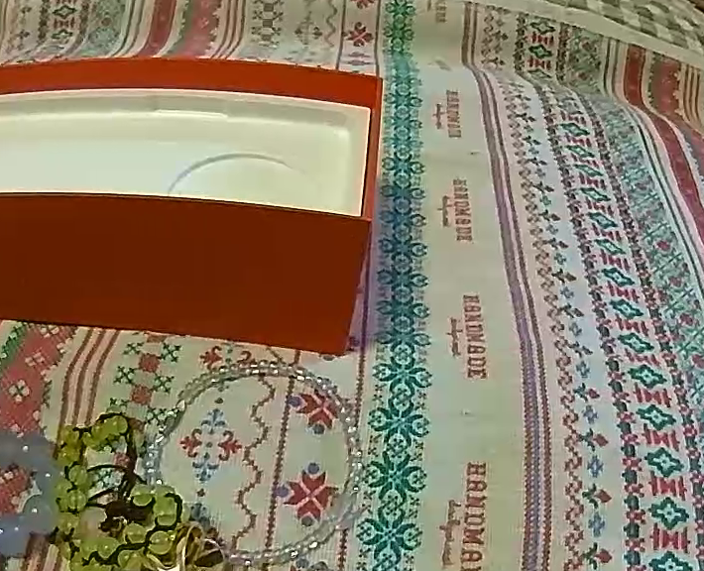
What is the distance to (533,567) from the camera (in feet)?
0.513

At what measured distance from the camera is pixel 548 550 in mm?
160

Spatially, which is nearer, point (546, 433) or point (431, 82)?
point (546, 433)

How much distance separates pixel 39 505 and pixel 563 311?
0.191m

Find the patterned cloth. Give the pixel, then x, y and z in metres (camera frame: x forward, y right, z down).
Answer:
(601, 475), at (0.176, 0.080, 0.055)

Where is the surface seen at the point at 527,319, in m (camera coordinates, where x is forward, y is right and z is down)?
(0.218, 0.064, 0.010)

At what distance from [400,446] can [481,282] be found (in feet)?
0.267

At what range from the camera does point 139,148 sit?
0.211m

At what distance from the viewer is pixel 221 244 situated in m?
0.169

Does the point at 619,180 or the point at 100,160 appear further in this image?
the point at 619,180

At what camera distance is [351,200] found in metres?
0.195

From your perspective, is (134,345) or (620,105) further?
(620,105)

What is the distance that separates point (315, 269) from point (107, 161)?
3.59 inches

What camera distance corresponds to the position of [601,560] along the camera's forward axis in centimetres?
15.9

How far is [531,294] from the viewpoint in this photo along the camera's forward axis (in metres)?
0.228

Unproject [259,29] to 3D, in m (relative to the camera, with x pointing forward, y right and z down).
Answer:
(0.371, -0.054, -0.170)

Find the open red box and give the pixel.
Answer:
[125,257]

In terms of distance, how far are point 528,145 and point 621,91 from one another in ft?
0.485

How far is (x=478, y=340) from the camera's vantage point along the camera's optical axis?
0.210m
